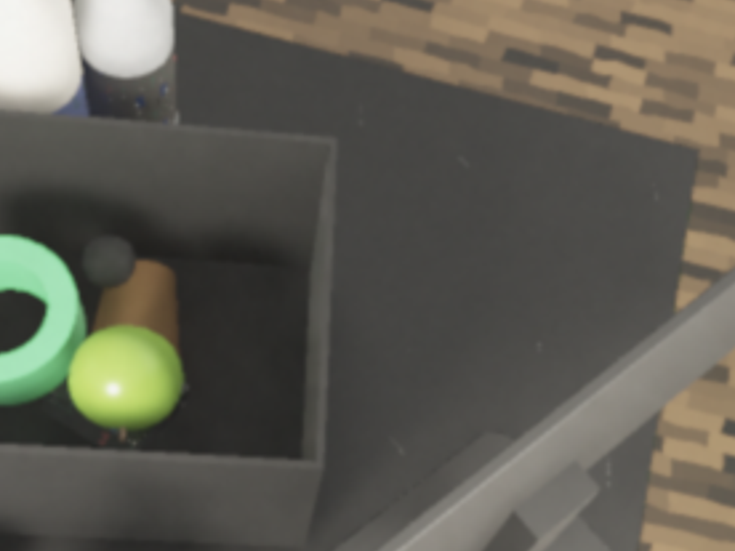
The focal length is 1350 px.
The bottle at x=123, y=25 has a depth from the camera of 106 centimeters.
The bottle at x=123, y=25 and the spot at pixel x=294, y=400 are 34 centimeters apart.
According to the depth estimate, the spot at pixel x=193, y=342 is 118 centimeters from the camera.
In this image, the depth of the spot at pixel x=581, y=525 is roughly 113 centimeters.
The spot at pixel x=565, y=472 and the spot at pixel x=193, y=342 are 42 centimeters apart.
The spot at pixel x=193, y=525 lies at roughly 106 centimeters from the camera.
